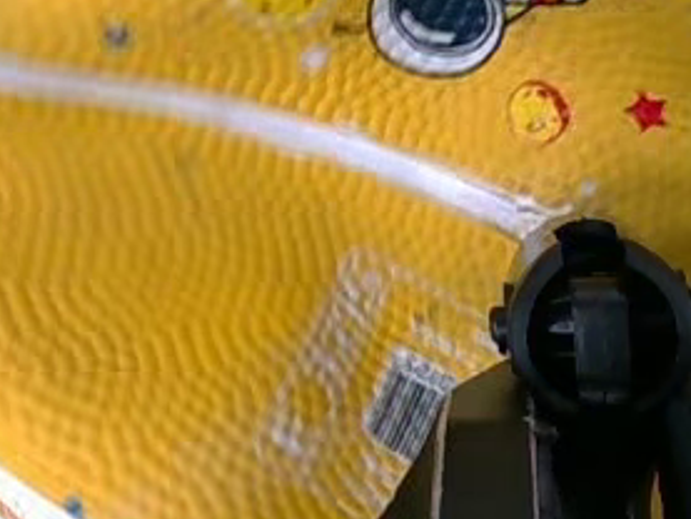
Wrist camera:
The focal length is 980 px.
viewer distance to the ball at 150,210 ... 12.1 cm
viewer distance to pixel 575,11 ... 10.5 cm
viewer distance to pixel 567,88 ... 11.0 cm
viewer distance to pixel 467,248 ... 11.9 cm
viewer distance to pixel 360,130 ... 12.1 cm
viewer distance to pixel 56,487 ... 11.4 cm
